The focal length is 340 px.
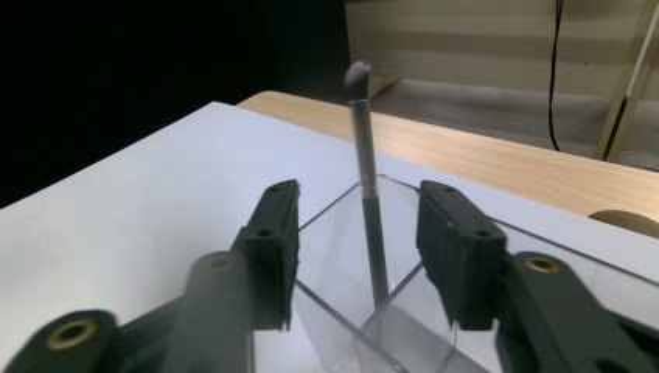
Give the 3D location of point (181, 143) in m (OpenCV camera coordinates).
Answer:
(-0.199, -0.056, 0.453)

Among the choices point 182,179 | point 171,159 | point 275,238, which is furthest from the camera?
point 171,159

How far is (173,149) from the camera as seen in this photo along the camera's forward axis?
44.4cm

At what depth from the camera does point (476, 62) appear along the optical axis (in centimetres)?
127.4

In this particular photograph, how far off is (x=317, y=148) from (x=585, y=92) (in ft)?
3.858

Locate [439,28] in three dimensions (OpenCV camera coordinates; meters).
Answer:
(0.423, -0.604, 1.293)

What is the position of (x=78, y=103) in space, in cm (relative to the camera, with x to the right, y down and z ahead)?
(-52.5, -17.2, 70.2)

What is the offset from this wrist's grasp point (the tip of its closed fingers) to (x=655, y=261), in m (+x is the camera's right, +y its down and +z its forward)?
(0.179, 0.037, 0.081)

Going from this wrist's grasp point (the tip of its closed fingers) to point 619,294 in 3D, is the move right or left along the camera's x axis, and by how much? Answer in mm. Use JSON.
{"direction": "right", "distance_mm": 73}

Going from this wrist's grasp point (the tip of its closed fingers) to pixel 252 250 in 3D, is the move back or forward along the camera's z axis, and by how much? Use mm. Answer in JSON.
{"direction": "back", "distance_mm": 37}

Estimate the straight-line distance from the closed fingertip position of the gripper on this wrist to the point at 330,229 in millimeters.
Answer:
29

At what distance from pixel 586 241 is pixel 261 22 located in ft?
3.144

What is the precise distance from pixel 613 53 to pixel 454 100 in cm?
75.0

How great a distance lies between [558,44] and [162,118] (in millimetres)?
1217

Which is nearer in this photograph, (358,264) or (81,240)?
(358,264)

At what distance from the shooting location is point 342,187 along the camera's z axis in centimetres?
30.8

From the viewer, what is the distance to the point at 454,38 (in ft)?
4.185

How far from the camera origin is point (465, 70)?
1320mm

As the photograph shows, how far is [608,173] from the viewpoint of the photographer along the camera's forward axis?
28.5cm

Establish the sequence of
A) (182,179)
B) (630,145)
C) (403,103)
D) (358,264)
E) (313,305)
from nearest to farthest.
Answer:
(313,305), (358,264), (182,179), (630,145), (403,103)

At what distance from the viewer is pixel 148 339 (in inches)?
2.39

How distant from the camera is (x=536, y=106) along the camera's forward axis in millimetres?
1521

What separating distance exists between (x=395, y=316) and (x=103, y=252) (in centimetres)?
29.8

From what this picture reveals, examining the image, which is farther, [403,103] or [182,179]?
[403,103]

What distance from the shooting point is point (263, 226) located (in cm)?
8.0

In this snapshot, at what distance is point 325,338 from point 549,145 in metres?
1.471

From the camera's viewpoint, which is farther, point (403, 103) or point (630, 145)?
point (403, 103)
